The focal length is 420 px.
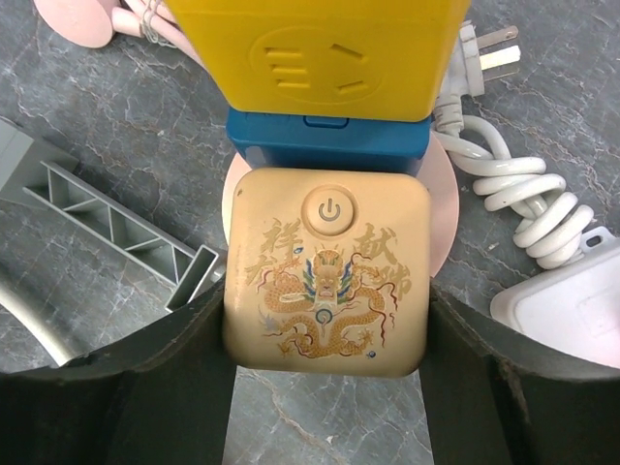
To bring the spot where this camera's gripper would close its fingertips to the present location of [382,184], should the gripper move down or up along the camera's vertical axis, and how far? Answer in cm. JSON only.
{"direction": "up", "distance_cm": 3.1}

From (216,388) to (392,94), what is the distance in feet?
0.286

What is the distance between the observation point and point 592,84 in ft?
0.650

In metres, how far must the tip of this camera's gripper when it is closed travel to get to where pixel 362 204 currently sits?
0.043

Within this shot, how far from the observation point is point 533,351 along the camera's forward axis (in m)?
0.079

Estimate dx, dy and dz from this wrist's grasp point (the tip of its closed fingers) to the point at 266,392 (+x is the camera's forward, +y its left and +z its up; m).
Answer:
(0.049, 0.027, -0.059)

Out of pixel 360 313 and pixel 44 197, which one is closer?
pixel 360 313

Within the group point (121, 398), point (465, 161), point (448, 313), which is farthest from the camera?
point (465, 161)

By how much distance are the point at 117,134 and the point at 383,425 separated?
0.200 metres

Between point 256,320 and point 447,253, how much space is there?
0.338 ft

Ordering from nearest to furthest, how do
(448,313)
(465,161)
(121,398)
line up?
1. (121,398)
2. (448,313)
3. (465,161)

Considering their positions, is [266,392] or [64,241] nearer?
[266,392]

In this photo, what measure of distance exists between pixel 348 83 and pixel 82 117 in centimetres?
19.3

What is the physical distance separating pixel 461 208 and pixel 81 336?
19.9 centimetres

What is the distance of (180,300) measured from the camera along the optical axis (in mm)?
180

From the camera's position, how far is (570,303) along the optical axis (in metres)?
0.157

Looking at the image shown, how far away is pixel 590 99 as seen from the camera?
197mm

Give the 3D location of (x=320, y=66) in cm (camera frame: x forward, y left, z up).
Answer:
(8.9, -0.2, 3.5)

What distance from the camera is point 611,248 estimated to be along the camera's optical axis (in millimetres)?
162

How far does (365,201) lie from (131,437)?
3.03 inches

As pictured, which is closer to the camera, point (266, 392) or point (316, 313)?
point (316, 313)

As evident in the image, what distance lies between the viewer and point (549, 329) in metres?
0.156

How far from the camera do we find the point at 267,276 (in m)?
0.115

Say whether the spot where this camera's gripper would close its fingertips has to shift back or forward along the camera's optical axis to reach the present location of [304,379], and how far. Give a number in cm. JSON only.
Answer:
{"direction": "forward", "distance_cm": 4.8}

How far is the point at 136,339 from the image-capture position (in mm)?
90

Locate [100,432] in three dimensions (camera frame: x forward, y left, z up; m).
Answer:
(0.060, 0.029, -0.028)

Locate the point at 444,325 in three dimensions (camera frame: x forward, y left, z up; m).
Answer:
(0.103, -0.034, -0.023)
